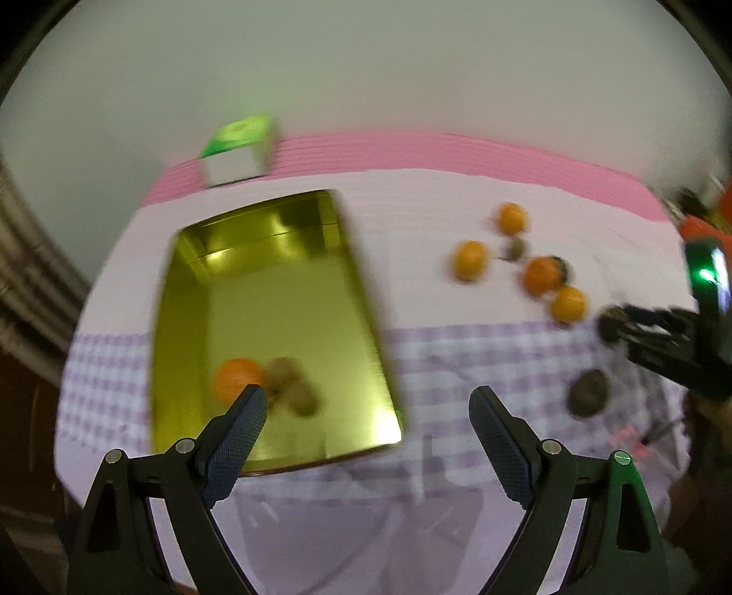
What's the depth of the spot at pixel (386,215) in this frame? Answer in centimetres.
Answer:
Somewhere near 30.8 cm.
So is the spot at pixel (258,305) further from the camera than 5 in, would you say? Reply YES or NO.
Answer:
YES
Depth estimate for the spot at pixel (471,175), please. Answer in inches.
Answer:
Depth: 14.3 in.
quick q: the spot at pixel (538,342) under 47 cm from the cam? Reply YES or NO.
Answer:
YES
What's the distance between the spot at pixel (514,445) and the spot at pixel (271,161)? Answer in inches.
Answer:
Around 18.6 in, point to point.
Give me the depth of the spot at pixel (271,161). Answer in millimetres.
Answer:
Its depth is about 390 mm.
